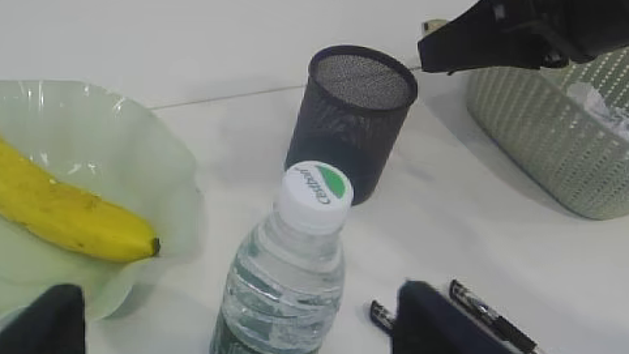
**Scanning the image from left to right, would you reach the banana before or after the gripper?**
before

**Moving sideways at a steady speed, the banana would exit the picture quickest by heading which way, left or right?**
left

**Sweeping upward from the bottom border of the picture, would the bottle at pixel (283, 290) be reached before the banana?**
yes

